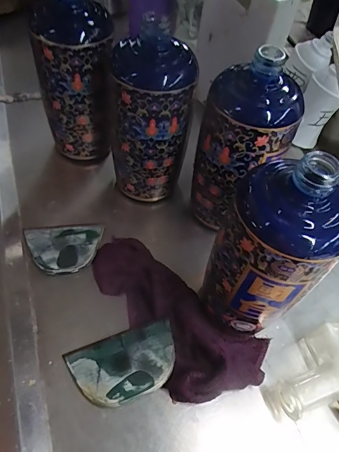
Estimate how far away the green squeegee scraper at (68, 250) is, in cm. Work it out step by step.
Edges: (24, 239), (103, 233)
Real span ≈ 8.2 cm
Span in pixels = √((103 - 24)² + (239 - 233)²) = 79 px
Focal length ≈ 360 px
Depth = focal length · real span / span in pixels = 360 · 8.2 / 79 = 37.4 cm
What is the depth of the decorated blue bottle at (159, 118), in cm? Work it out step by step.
Edges: (151, 12), (151, 202)
Real span ≈ 19.4 cm
Span in pixels = 202 - 12 = 190 px
Depth = focal length · real span / span in pixels = 360 · 19.4 / 190 = 36.8 cm
